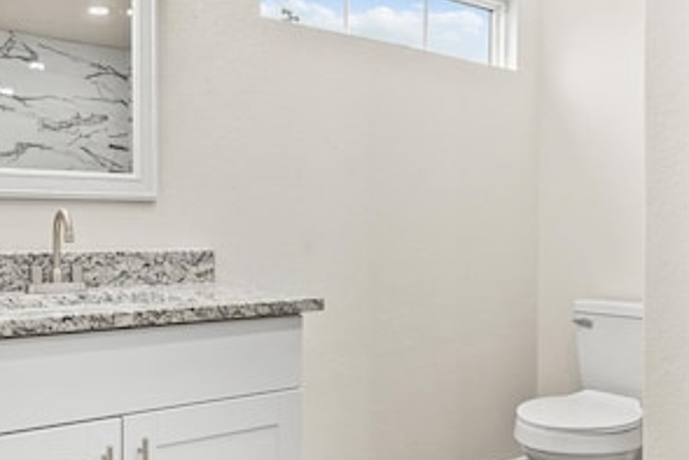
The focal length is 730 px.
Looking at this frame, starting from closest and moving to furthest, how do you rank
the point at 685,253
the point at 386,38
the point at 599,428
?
the point at 685,253, the point at 599,428, the point at 386,38

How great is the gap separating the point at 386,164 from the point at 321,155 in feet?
0.97

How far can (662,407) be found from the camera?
1.75 meters

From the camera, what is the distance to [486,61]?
10.1 ft

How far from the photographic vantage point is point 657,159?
176 cm

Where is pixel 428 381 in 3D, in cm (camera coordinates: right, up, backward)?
(30, -56, -273)

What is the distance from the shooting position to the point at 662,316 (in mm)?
1745

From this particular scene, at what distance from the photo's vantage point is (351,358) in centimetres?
249

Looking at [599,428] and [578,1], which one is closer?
[599,428]

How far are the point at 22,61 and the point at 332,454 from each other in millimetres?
1546

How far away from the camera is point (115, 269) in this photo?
1.92 metres

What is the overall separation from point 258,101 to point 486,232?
114 centimetres

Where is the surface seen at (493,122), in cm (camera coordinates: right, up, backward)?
(57, 42, -298)

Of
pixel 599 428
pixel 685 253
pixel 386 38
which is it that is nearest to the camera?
pixel 685 253

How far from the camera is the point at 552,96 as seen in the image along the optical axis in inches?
123

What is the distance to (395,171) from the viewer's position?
264 cm

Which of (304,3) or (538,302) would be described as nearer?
(304,3)

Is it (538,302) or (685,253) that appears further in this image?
(538,302)

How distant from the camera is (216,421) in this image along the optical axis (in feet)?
5.04

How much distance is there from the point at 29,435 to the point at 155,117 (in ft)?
3.28

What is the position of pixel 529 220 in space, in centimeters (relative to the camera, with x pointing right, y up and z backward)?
(75, 3, -312)

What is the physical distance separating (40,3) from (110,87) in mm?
272

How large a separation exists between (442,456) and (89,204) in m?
1.65
